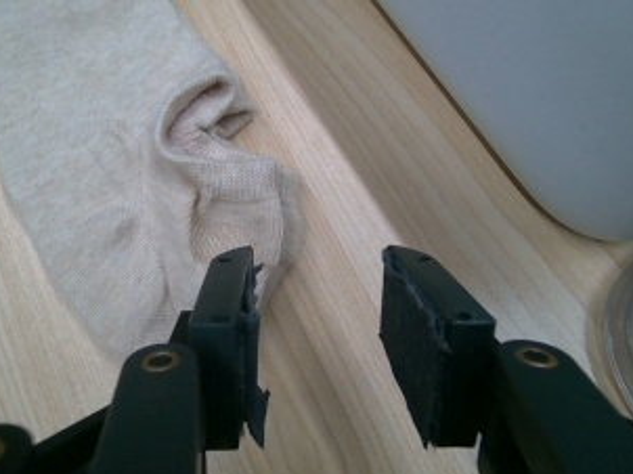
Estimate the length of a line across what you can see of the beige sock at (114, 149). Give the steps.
True size ~ 9.0 cm
Edge pixels: (6, 190), (246, 100)
Size in pixels = sqrt((246 - 6)**2 + (190 - 100)**2) = 256 px
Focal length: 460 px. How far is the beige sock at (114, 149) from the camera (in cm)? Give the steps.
Distance = focal length * true size / size in pixels = 460 * 9.0 / 256 = 16.2 cm
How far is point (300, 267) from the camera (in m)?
0.148
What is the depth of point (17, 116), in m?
0.167
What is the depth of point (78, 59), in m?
0.174
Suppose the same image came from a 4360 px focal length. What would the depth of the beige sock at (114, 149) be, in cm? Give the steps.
Distance = focal length * true size / size in pixels = 4360 * 9.0 / 256 = 153.3 cm
